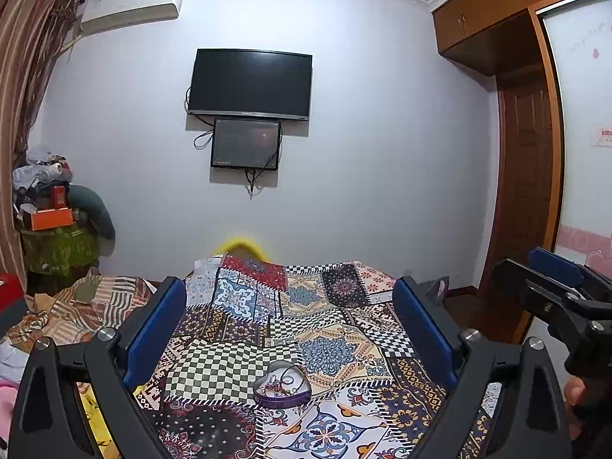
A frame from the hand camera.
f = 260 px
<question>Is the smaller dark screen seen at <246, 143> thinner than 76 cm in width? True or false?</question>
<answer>True</answer>
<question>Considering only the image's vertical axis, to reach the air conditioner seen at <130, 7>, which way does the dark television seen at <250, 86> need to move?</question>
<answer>Up</answer>
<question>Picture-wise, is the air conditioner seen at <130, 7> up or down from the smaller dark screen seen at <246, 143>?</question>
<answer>Up</answer>
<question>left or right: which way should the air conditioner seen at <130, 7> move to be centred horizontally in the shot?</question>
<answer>Right</answer>
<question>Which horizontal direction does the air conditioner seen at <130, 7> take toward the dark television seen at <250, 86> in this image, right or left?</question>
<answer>Right</answer>
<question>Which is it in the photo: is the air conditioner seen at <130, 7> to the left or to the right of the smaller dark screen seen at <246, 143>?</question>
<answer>Left</answer>
